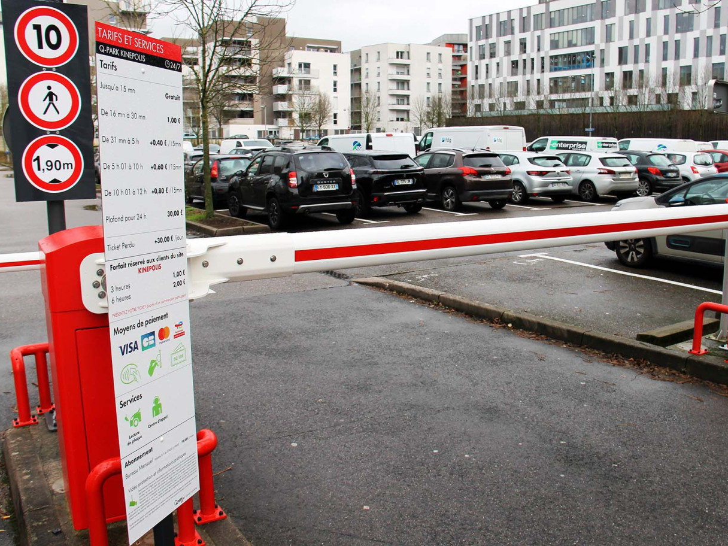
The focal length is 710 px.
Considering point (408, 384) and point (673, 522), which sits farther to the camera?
point (408, 384)

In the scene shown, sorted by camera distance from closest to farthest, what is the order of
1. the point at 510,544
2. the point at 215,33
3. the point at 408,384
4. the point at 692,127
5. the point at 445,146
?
1. the point at 510,544
2. the point at 408,384
3. the point at 215,33
4. the point at 445,146
5. the point at 692,127

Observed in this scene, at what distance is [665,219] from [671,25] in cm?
8286

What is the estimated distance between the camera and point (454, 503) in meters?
3.64

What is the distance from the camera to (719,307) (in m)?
5.53

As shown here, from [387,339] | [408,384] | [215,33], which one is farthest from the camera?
[215,33]

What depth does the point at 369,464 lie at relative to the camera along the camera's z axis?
411 cm

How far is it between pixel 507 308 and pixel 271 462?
4305 millimetres

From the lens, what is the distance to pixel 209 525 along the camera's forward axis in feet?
10.6

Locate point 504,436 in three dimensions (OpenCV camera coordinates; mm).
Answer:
(895, 1039, 4486)

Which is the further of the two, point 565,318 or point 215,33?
point 215,33

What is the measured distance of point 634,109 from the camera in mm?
71753

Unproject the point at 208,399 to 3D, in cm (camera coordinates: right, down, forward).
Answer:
(-115, 93, 527)

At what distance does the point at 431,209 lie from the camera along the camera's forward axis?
65.4 feet

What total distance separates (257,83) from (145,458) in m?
19.3

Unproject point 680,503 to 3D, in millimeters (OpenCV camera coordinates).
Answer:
(1627, 1187, 3621)

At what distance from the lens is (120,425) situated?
2202 mm

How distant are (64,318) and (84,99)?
2637 mm

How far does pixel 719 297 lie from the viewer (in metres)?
8.69

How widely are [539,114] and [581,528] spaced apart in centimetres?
6100

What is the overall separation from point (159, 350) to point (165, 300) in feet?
0.56

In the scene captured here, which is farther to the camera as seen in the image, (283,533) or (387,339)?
(387,339)

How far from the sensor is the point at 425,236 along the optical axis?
3.25m
